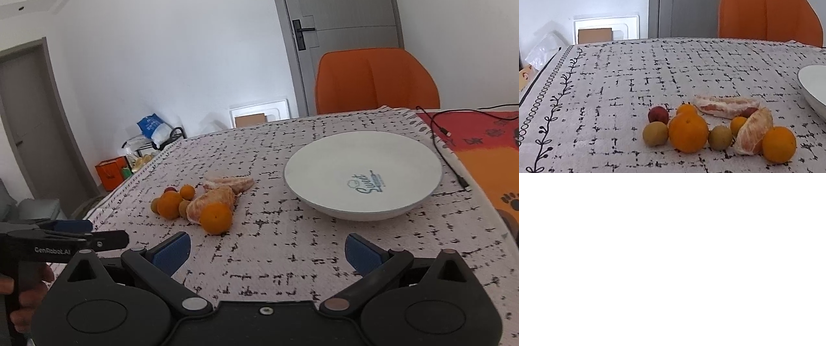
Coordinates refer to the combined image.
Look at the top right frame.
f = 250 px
[INFO] the large orange at (688,133) width across: 0.042 m.
[INFO] the large orange at (688,133) ↔ the smaller orange at (779,144) distance: 0.090 m.
[INFO] which nearer the small red fruit at (658,115) or the smaller orange at (779,144): The smaller orange.
